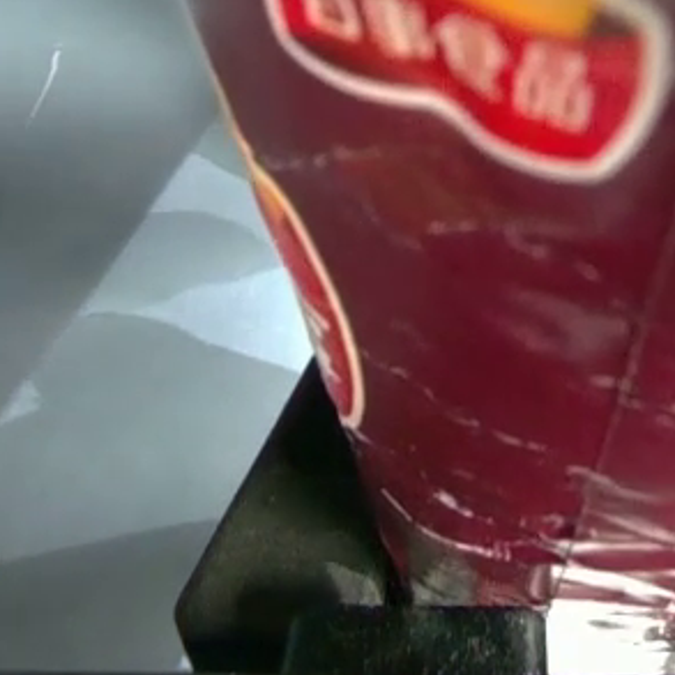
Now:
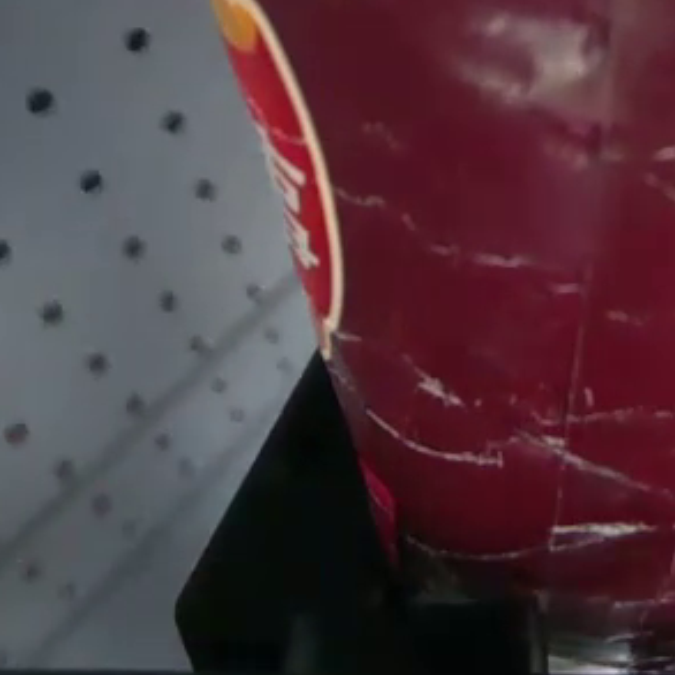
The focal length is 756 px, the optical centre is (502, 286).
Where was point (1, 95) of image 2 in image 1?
out of view
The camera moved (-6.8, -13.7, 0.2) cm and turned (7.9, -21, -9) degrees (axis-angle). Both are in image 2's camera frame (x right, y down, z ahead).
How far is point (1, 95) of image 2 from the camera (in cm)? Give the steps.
In image 1: out of view, so can't triangulate
Depth by eye ≈ 14.9 cm
